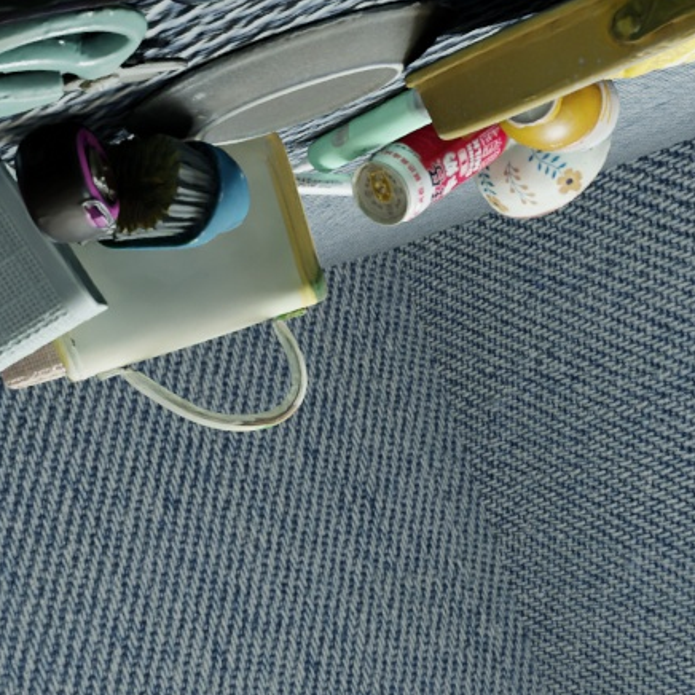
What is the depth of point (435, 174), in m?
1.030
